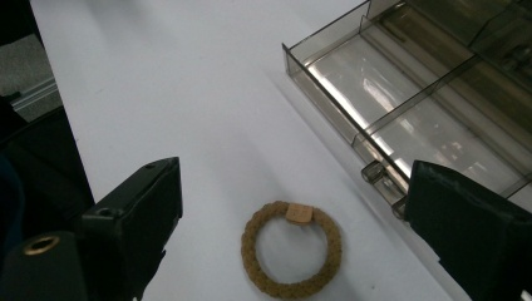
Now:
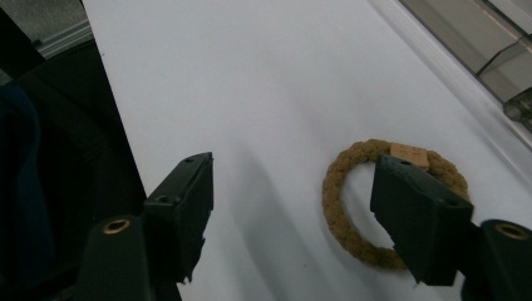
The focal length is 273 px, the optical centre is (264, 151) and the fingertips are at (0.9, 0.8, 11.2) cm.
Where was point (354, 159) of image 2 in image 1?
[264, 218]
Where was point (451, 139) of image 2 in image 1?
[334, 196]
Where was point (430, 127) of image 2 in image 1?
[320, 188]
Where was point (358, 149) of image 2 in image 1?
[266, 210]
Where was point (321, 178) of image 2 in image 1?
[241, 233]
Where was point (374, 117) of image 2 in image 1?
[280, 183]
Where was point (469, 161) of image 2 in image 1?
[346, 212]
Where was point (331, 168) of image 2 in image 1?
[247, 225]
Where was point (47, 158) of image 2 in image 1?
[30, 221]
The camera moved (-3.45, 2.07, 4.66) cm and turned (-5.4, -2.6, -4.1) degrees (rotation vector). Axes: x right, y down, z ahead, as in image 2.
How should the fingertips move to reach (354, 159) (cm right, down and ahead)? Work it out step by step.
Match in image 1: (264, 218)
Lens distortion: small
Corrected for the turn = (264, 218) rotated by (5.4, 2.6, 4.1) degrees = (272, 192)
Disparity in x = 272 - 354 = -82 px
Pixels from centre = 272 - 264 = 8 px
Depth = (focal length * move right - pixels from centre * move ahead) / disparity = (273 * (-3.45) - 8 * 4.66) / (-82) = (-941.85 - 37.28) / (-82) = -979.13 / (-82) = 11.9 cm
Right of the camera = (x - centre x) * depth / focal length = (354 - 264) * 11.9 / 273 = 3.9 cm
Down from the camera = (y - centre y) * depth / focal length = (159 - 151) * 11.9 / 273 = 0.3 cm
From the fingertips = (right, down, depth) - fingertips = (3.9, 0.3, 11.9) - (0.9, 0.8, 11.2) = (3.0, -0.5, 0.7) cm
Is that point where the fingertips would close? maybe
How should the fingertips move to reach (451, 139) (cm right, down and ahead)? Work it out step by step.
Match in image 1: (334, 196)
Lens distortion: small
Corrected for the turn = (334, 196) rotated by (5.4, 2.6, 4.1) degrees = (344, 176)
Disparity in x = 344 - 451 = -107 px
Pixels from centre = 344 - 264 = 80 px
Depth = (focal length * move right - pixels from centre * move ahead) / disparity = (273 * (-3.45) - 80 * 4.66) / (-107) = (-941.85 - 372.8) / (-107) = -1314.65 / (-107) = 12.3 cm
Right of the camera = (x - centre x) * depth / focal length = (451 - 264) * 12.3 / 273 = 8.4 cm
Down from the camera = (y - centre y) * depth / focal length = (139 - 151) * 12.3 / 273 = -0.5 cm
From the fingertips = (right, down, depth) - fingertips = (8.4, -0.5, 12.3) - (0.9, 0.8, 11.2) = (7.5, -1.3, 1.1) cm
Is that point where the fingertips would close? no
